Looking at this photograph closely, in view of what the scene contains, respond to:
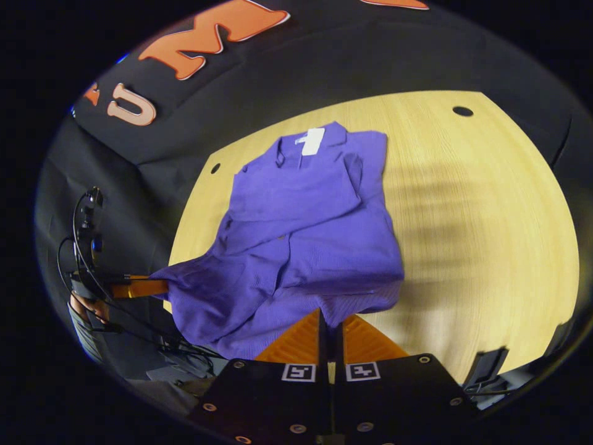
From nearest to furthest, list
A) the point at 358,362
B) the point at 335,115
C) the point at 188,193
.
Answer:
the point at 358,362, the point at 335,115, the point at 188,193

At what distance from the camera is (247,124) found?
0.63 m

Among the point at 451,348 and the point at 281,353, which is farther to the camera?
the point at 451,348

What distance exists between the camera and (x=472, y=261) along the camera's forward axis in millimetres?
185

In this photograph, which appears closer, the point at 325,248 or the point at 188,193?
the point at 325,248

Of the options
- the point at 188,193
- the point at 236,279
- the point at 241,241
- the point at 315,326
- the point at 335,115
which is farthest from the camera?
the point at 188,193

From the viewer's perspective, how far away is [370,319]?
0.23m

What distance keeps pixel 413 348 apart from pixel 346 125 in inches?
21.68

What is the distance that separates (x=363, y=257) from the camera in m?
0.27

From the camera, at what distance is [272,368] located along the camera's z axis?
64 mm

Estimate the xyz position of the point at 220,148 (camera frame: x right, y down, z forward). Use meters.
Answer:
(-0.353, -0.376, 0.785)

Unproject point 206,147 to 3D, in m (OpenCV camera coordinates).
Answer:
(-0.415, -0.379, 0.765)

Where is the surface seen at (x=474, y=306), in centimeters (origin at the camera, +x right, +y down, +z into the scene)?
(23.0, 12.8, 15.6)

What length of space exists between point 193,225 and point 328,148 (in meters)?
0.52

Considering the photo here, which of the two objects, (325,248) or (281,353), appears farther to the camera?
(325,248)

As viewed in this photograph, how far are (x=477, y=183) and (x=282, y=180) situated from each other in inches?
15.22

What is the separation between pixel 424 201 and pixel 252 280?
1.087ft

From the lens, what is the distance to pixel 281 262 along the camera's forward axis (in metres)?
0.33

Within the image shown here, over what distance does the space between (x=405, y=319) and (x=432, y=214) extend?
0.18 meters

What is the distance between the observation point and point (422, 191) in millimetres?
269

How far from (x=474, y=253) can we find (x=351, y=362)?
251mm

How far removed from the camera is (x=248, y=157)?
0.62 m

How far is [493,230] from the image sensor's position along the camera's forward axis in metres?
0.18
